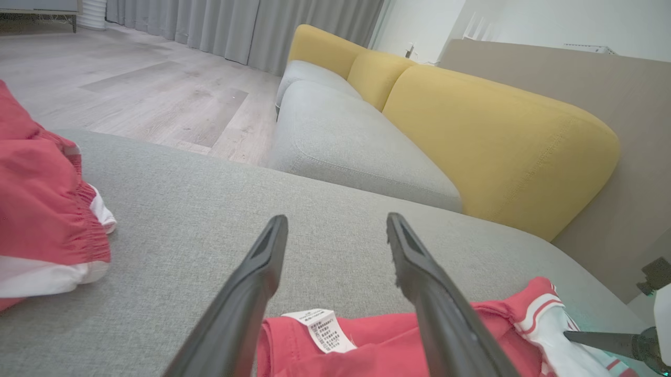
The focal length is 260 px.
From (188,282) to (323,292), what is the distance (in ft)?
0.371

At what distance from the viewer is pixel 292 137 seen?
705 mm

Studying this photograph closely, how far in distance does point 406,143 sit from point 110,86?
1.627m

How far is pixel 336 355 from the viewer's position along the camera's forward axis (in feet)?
0.527

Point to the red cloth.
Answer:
[377,341]

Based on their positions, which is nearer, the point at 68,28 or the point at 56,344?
the point at 56,344

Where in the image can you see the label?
[319, 329]

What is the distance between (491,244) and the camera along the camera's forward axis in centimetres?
44.7

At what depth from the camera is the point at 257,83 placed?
2629 millimetres

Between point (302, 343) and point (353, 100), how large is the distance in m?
1.329

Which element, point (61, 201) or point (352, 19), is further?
point (352, 19)

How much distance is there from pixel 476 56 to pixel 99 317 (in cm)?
178.5

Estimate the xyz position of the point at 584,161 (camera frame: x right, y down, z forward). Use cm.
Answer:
(65.9, -10.2, 65.1)

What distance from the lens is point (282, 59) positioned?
10.961ft

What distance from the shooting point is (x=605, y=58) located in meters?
0.785

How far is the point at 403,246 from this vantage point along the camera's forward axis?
0.085m

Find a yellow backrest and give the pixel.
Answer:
(487, 136)

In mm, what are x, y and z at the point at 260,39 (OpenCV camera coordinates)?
(-945, -2039, 3189)

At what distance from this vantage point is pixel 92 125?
0.997 m
